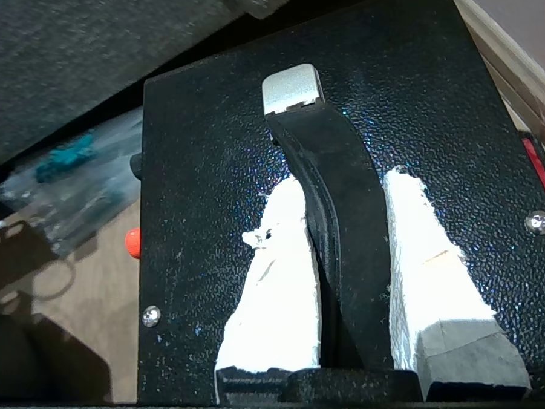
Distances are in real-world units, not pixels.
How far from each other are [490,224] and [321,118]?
0.209ft

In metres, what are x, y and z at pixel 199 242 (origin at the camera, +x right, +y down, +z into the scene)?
(-0.024, 0.013, 0.137)

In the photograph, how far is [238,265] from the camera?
0.128m

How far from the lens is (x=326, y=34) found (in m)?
0.153

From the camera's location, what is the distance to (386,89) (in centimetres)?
13.5

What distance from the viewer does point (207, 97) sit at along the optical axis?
0.529 feet

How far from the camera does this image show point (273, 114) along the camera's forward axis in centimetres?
13.8

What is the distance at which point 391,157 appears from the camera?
0.124 meters

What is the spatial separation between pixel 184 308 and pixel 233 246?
25 mm

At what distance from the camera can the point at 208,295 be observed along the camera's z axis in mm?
128

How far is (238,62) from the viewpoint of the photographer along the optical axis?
0.163 meters

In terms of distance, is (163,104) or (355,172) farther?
(163,104)

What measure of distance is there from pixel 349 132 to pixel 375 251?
0.044 meters

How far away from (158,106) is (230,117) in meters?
0.036

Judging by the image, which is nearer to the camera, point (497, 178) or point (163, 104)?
point (497, 178)

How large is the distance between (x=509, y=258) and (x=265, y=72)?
0.110m

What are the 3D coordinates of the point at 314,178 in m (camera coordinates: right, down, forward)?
(0.013, -0.008, 0.116)

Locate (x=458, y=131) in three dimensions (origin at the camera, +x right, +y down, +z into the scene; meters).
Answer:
(0.061, -0.024, 0.122)

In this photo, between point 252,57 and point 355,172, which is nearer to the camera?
point 355,172

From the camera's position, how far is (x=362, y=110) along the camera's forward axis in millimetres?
135

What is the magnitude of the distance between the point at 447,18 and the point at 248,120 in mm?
83
